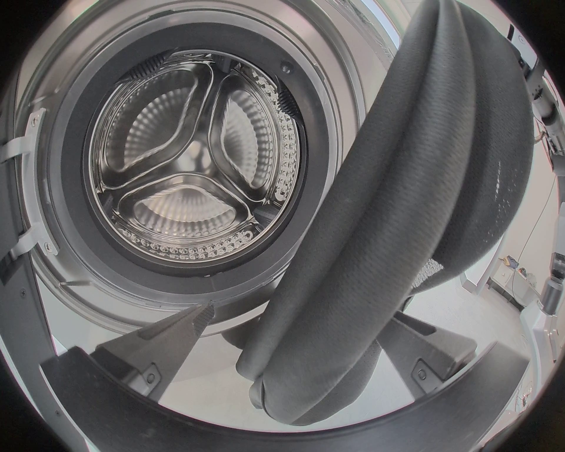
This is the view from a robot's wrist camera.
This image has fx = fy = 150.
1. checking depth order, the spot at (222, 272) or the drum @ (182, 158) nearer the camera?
spot at (222, 272)
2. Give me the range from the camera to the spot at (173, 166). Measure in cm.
31.7
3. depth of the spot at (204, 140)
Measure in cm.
33.6
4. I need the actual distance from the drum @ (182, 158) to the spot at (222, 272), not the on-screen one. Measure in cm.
30.1
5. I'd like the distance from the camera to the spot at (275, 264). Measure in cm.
23.2
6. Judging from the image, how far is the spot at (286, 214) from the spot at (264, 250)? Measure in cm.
7.5
